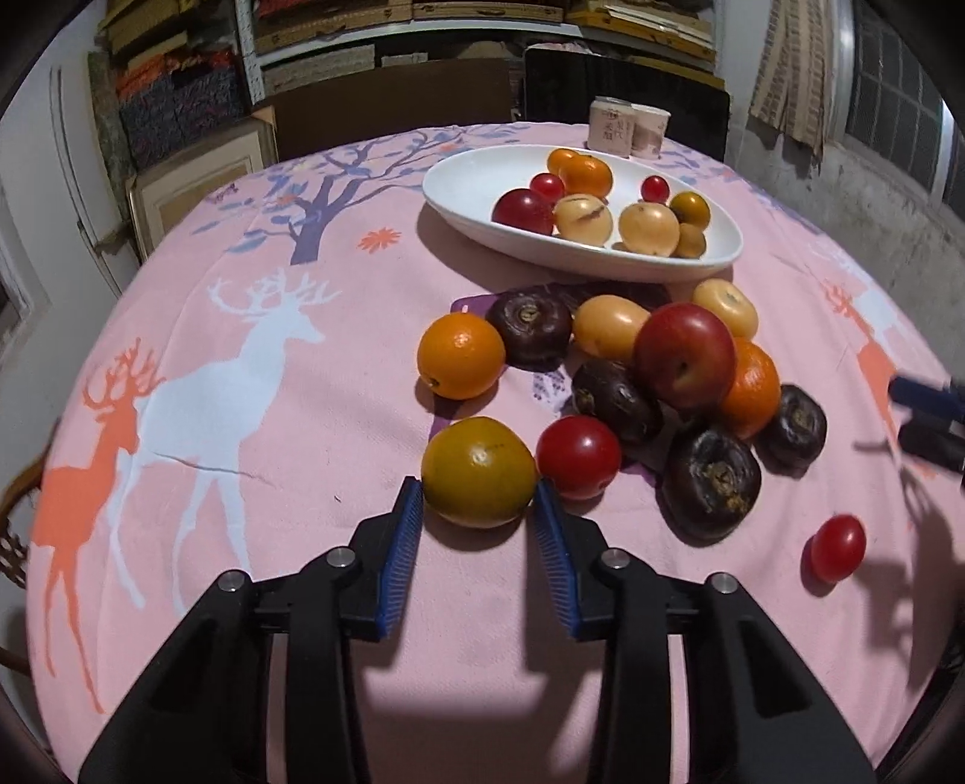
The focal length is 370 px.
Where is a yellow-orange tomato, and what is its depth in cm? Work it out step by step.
Location: (477, 472)
Edge pixels: (424, 453), (534, 493)
Apparent span = sqrt((534 - 424)^2 + (493 - 453)^2) = 117 px
Real span ≈ 3.6 cm
Depth = focal length * real span / apparent span = 370 * 3.6 / 117 = 11.4 cm
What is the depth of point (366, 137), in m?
0.996
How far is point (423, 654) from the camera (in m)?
0.097
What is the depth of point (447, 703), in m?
0.086
